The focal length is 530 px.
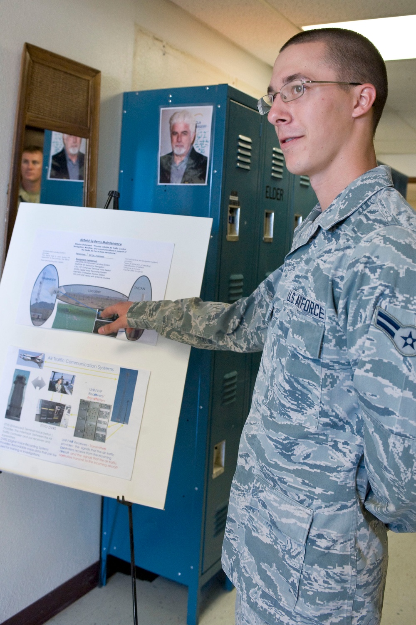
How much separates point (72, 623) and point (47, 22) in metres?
2.30

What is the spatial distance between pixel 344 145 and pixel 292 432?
593 mm

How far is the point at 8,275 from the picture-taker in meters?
1.71

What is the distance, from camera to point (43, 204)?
1739 millimetres

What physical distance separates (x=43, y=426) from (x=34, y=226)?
0.63 meters

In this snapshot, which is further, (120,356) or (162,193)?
(162,193)

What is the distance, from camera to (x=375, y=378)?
0.88m

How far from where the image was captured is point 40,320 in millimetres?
1669

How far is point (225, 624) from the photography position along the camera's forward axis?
2.21m

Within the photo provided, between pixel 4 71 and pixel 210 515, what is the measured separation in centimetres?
183

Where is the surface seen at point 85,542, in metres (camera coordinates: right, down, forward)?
(-0.54, 1.00, 2.32)

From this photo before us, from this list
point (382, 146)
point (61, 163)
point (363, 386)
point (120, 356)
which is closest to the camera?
point (363, 386)

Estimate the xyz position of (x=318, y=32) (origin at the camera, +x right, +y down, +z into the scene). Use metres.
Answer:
(0.23, -0.59, 1.12)

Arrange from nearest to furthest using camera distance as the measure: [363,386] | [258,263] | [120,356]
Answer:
[363,386] < [120,356] < [258,263]

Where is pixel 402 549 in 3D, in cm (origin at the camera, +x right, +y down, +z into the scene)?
(108, 132, 296)

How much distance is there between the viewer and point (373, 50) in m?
1.11

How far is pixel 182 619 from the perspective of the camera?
225cm

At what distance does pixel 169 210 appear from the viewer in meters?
2.16

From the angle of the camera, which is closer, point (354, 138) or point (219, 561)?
point (354, 138)

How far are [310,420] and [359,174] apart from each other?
1.69 ft

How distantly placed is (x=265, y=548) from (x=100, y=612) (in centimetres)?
146

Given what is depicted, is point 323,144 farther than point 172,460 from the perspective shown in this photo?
No

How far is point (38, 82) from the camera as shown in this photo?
6.14 ft
